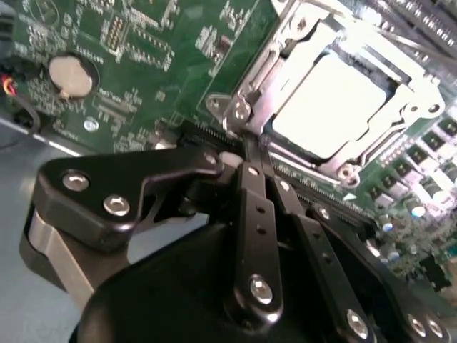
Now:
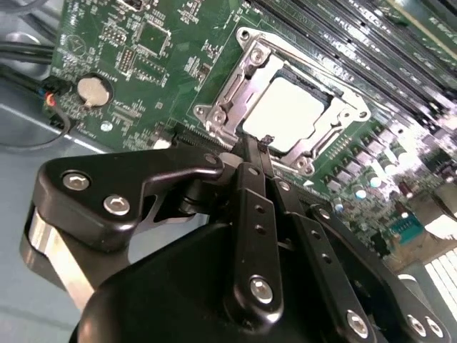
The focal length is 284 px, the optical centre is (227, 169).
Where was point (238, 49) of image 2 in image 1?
[272, 16]
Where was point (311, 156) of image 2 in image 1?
[359, 164]
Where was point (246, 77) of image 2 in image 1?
[282, 56]
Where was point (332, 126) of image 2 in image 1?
[392, 123]
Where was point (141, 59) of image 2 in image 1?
[136, 31]
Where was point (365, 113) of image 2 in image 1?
[437, 106]
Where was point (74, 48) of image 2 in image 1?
[42, 14]
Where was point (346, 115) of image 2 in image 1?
[413, 109]
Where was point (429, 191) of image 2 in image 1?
out of view
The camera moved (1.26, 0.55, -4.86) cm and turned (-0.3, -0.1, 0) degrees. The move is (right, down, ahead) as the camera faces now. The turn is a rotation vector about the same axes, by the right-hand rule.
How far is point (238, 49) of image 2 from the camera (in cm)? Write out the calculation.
Match in image 1: (272, 16)
Lens distortion: small
Without the rotation = (272, 16) rotated by (0.3, 0.1, 0) degrees = (273, 14)
Disparity in x = 273 - 238 = 35 px
Pixels from centre = 273 - 227 = 46 px
Depth = (focal length · move right - pixels from centre · move ahead) / disparity = (284 · 1.26 - 46 · (-4.86)) / 35 = (357.84 - (-223.56)) / 35 = 581.4 / 35 = 16.6 cm
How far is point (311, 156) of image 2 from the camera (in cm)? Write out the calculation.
Match in image 1: (359, 164)
Lens distortion: small
Without the rotation = (359, 164) rotated by (0.3, 0.1, 0) degrees = (360, 163)
Disparity in x = 360 - 311 = 49 px
Pixels from centre = 360 - 227 = 133 px
Depth = (focal length · move right - pixels from centre · move ahead) / disparity = (284 · 1.26 - 133 · (-4.86)) / 49 = (357.84 - (-646.38)) / 49 = 1004.22 / 49 = 20.5 cm
